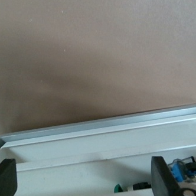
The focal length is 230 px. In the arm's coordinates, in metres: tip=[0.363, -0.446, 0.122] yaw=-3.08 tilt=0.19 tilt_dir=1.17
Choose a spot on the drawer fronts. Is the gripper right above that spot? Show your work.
Drawer fronts: pixel (86, 167)
Spot straight below the gripper: (100, 100)
Gap right in the image ≈ -0.005 m
Gap up in the image ≈ -0.029 m
Image right, in the arm's axes = (cos(yaw), sin(yaw)) = (cos(-3.08), sin(-3.08)) = (-0.998, -0.062)
Image up, in the arm's axes = (-sin(yaw), cos(yaw)) = (0.062, -0.998)
Move = gap right × image right + gap up × image up = -0.005 × (-0.998, -0.062) + (-0.029) × (0.062, -0.998) = (0.003, 0.029) m
Goal = tip + move = (0.363, -0.446) + (0.003, 0.029) = (0.366, -0.417) m
Distance to move = √(0.003² + 0.029²) = 0.029 m
Lined up (within 0.02 m)? 0.029 ≥ 0.02, so no
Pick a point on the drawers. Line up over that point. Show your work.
Drawers: pixel (104, 173)
Spot straight below the gripper: (100, 100)
Gap right in the image ≈ 0.011 m
Gap up in the image ≈ -0.035 m
Image right, in the arm's axes = (cos(yaw), sin(yaw)) = (cos(-3.08), sin(-3.08)) = (-0.998, -0.062)
Image up, in the arm's axes = (-sin(yaw), cos(yaw)) = (0.062, -0.998)
Move = gap right × image right + gap up × image up = 0.011 × (-0.998, -0.062) + (-0.035) × (0.062, -0.998) = (-0.013, 0.034) m
Goal = tip + move = (0.363, -0.446) + (-0.013, 0.034) = (0.350, -0.412) m
Distance to move = √((-0.013)² + 0.034²) = 0.036 m
Already lined up (within 0.02 m)? 0.036 ≥ 0.02, so no
